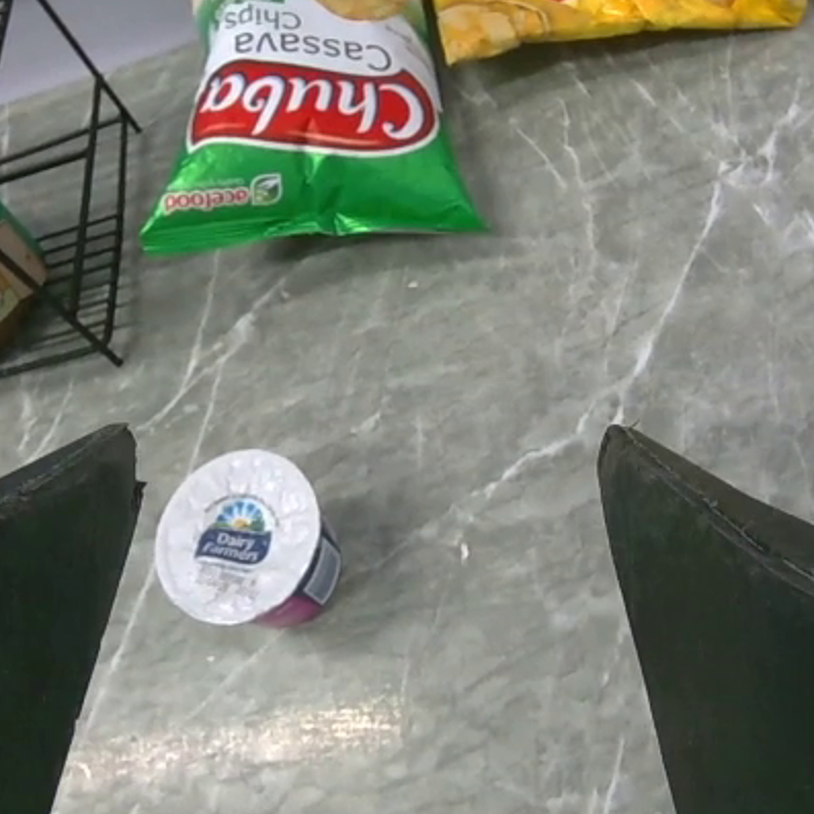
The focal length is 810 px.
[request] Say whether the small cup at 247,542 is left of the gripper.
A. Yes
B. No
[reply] A.
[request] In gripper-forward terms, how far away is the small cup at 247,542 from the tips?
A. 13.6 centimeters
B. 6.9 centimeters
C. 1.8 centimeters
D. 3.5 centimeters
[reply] B.
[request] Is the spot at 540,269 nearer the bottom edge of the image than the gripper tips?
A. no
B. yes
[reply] A.
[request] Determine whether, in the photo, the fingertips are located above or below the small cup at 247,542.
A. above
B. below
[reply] A.
